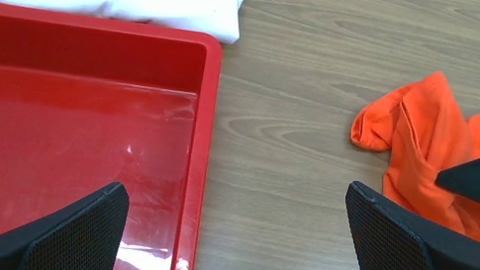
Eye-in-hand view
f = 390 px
Which sideways direction should the gripper take to stay clear of the rigid red plastic bin @ (55, 106)?
right
Which direction, right or left, takes the gripper closer to the orange cloth @ (417, 123)?
right
